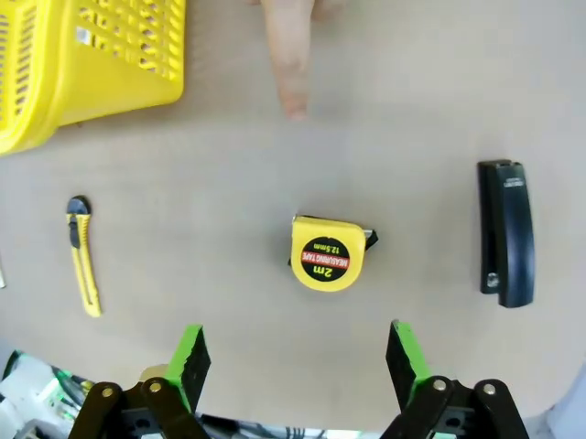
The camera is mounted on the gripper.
Of the yellow-and-black utility knife near (84, 267) and the yellow tape measure near (328, 252), the more remote from the camera is the yellow-and-black utility knife.
Relative to the camera, point (107, 70) sits at a depth of 0.139 meters.
The range from the camera to the black stapler near (504, 232) is 0.216 meters.
The extra depth of point (99, 346) over point (257, 113) is 0.101 meters.
A straight line from the yellow-and-black utility knife near (84, 267) to the yellow tape measure near (328, 252) would be 0.270 meters long.
As for point (51, 410) and point (265, 207), the farther away is point (51, 410).
